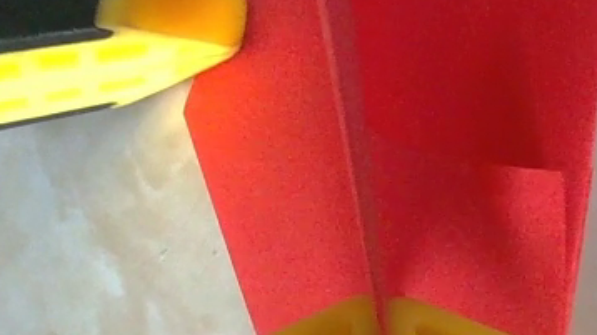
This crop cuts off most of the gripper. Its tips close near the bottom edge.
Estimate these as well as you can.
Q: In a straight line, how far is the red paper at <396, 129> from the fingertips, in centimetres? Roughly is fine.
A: ~4 centimetres
